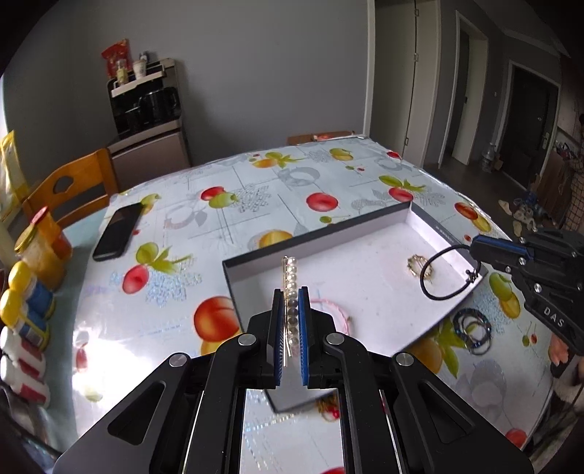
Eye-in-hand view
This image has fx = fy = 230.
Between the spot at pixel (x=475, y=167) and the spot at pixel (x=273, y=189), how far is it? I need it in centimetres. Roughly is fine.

about 347 centimetres

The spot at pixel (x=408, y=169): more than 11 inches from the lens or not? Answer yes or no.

yes

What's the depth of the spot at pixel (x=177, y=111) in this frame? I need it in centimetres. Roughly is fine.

about 95 centimetres

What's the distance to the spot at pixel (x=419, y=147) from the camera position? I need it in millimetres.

about 1956 millimetres

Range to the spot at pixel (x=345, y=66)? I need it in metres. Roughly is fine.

about 1.16 metres

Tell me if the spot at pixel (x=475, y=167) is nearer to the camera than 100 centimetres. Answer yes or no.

no

